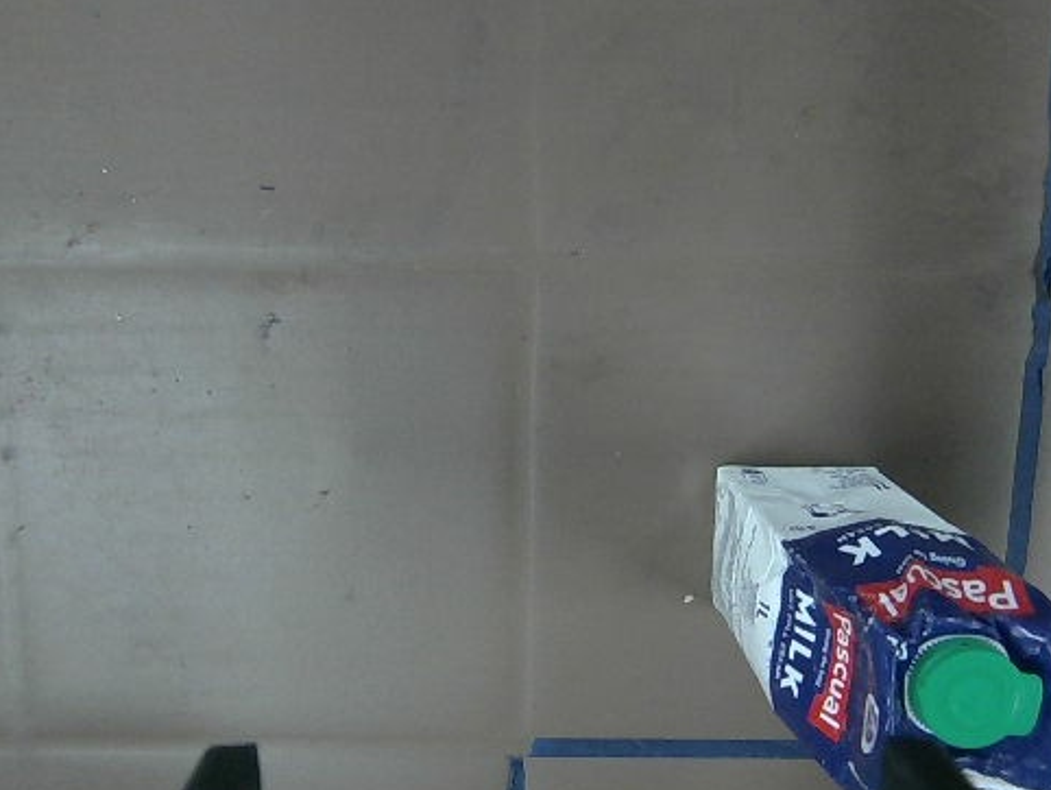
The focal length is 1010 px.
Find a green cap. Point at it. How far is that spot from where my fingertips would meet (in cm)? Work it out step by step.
Where the fingertips would meet: at (563, 767), depth ≈ 16.0 cm
Green cap: at (967, 692), depth ≈ 28.7 cm
Forward = object depth - fingertip depth = 28.7 - 16.0 = 12.7 cm
Right of the fingertips ≈ 12.4 cm
Down from the fingertips ≈ 2.5 cm
Total distance = √(forward² + right² + down²) = √(12.7² + 12.4² + 2.5²) = 17.9 cm
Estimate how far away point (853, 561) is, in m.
0.33
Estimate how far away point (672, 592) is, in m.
0.48
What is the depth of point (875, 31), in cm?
43.4
